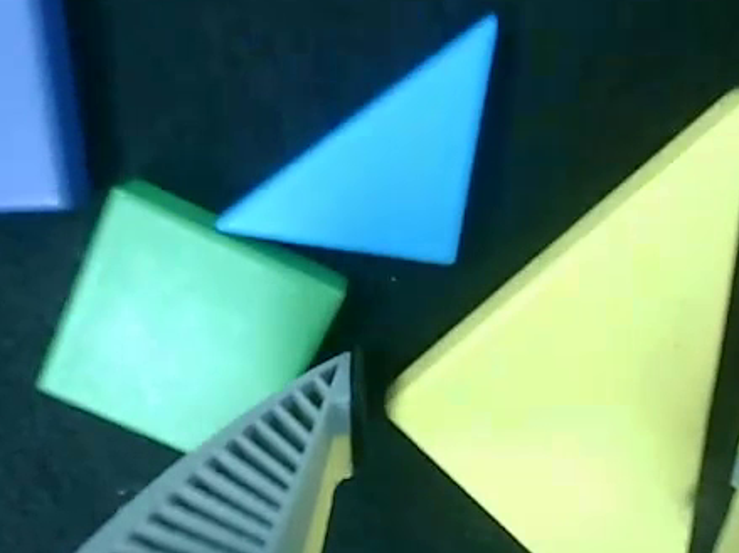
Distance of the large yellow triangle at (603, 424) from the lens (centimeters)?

11.1cm.

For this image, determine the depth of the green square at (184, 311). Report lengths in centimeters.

10.9cm.

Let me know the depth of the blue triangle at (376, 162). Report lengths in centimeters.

10.2cm.

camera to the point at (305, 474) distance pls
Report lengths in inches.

3.8in.

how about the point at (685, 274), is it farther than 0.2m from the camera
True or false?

False.

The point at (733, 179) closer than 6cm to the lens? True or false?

False.

